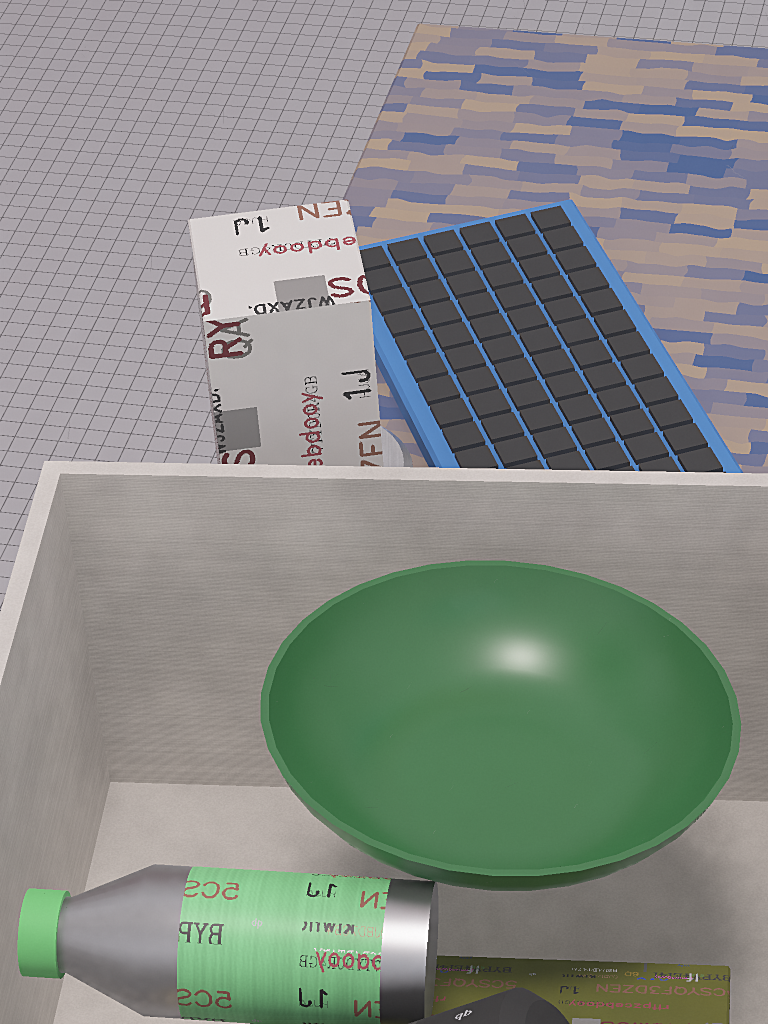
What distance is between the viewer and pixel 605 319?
153.3 cm

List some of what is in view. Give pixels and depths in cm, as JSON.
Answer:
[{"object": "bowl", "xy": [500, 723], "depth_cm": 116.6}]

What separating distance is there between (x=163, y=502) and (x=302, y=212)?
138 mm

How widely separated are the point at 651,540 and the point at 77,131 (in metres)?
2.058

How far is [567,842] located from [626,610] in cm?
10.2

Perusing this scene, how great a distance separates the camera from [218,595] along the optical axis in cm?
125.5

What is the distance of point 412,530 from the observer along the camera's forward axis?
1.223m

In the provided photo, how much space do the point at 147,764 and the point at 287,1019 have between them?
270mm

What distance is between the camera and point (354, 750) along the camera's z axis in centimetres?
114.8

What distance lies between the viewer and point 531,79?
5.688 feet

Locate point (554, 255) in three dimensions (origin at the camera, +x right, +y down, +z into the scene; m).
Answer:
(0.085, -0.128, 1.582)

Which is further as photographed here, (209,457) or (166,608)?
(209,457)

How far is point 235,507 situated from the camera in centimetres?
122.5

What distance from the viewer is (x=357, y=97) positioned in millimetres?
3209

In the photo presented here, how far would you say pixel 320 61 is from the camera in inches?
128.57

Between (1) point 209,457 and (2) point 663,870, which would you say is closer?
(2) point 663,870

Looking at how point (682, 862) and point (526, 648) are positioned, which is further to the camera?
point (682, 862)

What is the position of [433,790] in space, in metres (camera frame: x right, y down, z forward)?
(0.018, 0.100, 1.136)
